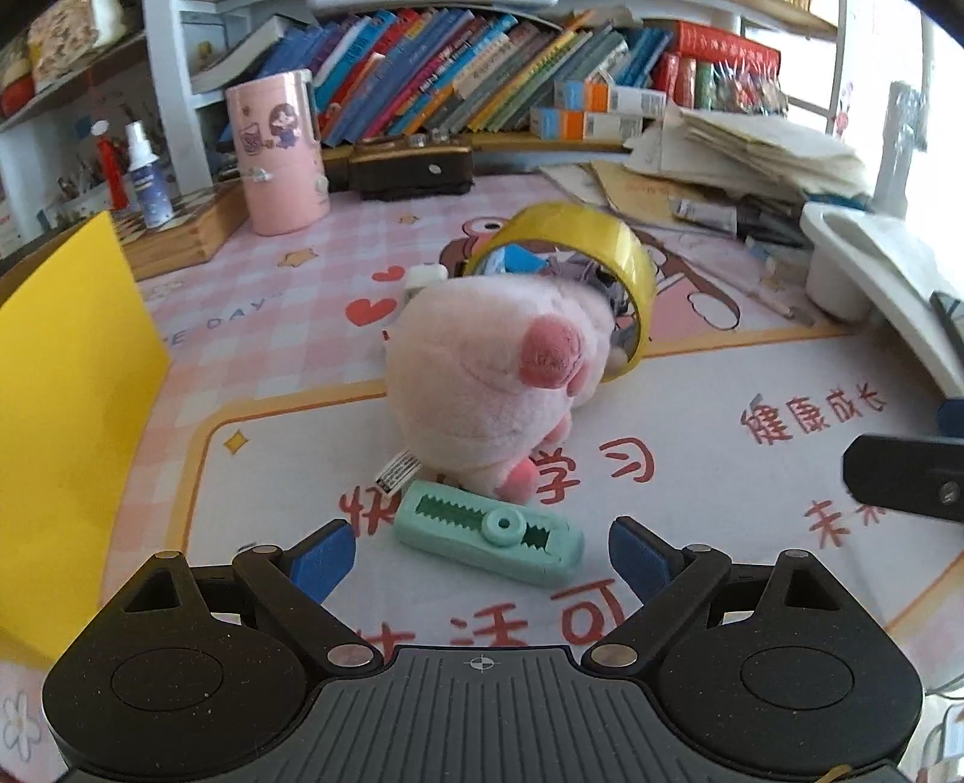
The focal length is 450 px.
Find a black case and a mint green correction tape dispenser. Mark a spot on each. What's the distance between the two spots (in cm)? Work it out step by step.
Black case: pixel (410, 165), depth ≈ 40.0 cm
Mint green correction tape dispenser: pixel (488, 539), depth ≈ 14.7 cm
Difference across the image ≈ 30.3 cm
Depth difference = 40.0 − 14.7 = 25.3 cm
Total distance = √(difference across the image² + depth difference²) = √(30.3² + 25.3²) = 39.5 cm
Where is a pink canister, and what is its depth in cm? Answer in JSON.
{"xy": [281, 150], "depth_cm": 32.6}
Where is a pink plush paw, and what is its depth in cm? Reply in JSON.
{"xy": [488, 385], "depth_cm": 13.5}
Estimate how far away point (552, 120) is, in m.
0.468
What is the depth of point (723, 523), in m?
0.165
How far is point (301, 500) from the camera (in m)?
0.177
